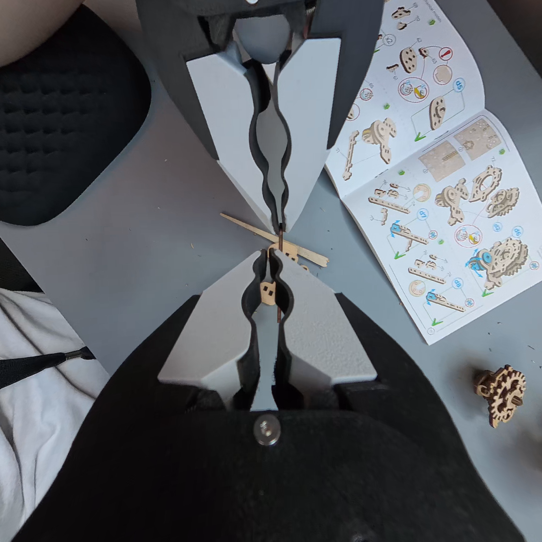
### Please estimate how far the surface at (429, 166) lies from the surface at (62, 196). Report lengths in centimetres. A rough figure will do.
roughly 32 cm

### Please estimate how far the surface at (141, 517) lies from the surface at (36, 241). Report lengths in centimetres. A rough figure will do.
roughly 27 cm

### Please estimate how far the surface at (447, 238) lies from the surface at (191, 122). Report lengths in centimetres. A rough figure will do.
roughly 22 cm

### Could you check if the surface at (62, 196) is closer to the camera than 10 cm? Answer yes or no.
no

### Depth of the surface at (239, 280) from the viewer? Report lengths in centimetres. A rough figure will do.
roughly 10 cm

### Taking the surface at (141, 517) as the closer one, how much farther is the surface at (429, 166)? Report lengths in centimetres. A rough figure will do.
roughly 15 cm

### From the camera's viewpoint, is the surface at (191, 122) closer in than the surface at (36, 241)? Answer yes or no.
yes

